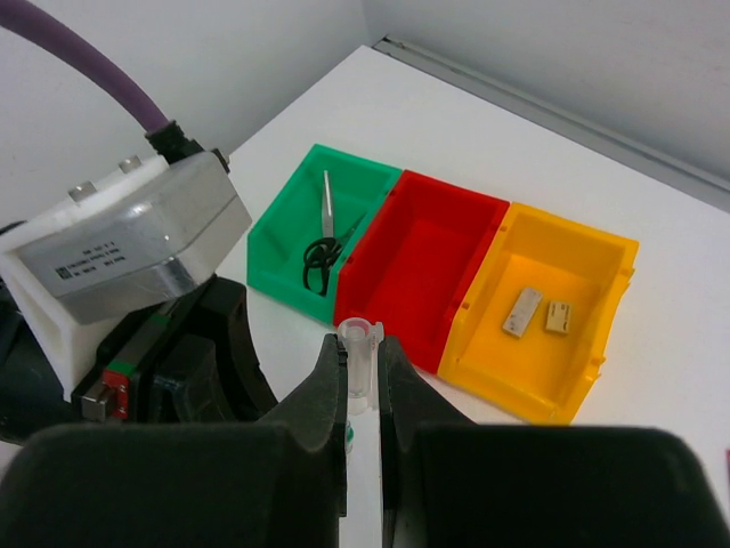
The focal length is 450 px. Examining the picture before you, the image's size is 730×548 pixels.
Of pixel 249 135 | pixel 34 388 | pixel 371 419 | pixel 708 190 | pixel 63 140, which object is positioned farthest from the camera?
pixel 249 135

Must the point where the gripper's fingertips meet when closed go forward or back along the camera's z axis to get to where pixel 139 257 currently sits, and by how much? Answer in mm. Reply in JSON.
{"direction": "back", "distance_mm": 47}

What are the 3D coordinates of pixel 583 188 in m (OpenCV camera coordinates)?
(0.248, -0.102, 0.520)

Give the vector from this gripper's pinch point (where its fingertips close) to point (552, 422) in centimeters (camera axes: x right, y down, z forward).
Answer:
(15.6, 10.0, 22.8)

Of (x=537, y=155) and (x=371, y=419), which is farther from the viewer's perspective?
(x=537, y=155)

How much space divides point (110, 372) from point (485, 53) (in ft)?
2.243

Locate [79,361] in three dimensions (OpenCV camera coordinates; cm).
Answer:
(-8.3, 2.4, 12.7)

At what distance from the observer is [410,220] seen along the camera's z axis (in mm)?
525

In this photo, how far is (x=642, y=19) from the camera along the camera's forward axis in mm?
473

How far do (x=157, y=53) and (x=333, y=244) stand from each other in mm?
379

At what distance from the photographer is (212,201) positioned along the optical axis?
116 millimetres

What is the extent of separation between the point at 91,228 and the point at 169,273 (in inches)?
0.75

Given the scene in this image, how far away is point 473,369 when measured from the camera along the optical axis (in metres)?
0.400

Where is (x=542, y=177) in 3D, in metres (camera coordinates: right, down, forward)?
(0.207, -0.120, 0.539)

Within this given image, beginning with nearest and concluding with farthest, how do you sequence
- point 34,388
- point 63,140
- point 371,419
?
point 34,388
point 371,419
point 63,140

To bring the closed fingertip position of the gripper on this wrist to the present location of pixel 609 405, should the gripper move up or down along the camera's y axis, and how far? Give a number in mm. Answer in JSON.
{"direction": "down", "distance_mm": 94}

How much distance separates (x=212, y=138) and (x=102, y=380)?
69.0cm

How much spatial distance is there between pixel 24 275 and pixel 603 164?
0.572 meters

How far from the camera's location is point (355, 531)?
39.8 centimetres

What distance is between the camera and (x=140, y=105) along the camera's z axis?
122mm

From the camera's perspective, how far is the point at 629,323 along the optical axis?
1.432 ft

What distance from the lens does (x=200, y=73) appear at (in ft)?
2.184

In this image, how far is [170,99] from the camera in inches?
25.90

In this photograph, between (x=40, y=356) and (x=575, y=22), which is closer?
(x=40, y=356)

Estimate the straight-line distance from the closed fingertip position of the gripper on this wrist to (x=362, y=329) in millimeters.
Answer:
13

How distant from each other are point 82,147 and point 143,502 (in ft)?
2.363

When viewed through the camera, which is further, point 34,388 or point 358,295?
point 358,295
